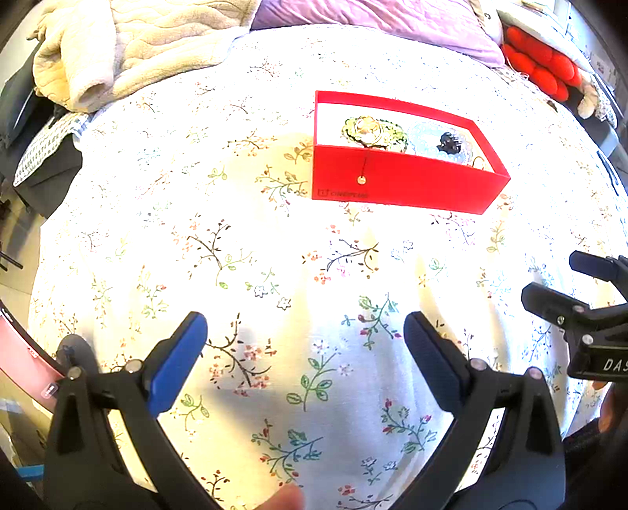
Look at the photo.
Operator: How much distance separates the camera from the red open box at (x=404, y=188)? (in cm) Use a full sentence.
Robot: Seen from the camera, the red open box at (x=404, y=188) lies at a depth of 17.9 centimeters.
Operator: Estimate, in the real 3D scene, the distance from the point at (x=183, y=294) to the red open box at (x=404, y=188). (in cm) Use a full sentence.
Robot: From the point at (x=183, y=294) to the red open box at (x=404, y=188) it is 19.1 centimeters.
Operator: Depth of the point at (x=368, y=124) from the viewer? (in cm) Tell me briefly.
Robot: The point at (x=368, y=124) sits 17.7 centimeters from the camera.
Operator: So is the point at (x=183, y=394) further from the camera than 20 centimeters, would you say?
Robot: nope
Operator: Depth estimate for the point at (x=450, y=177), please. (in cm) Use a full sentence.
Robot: The distance between the lens and the point at (x=450, y=177) is 16.2 centimeters.
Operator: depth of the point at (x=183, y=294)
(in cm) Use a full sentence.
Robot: From the lens, the point at (x=183, y=294) is about 16.4 centimeters away.
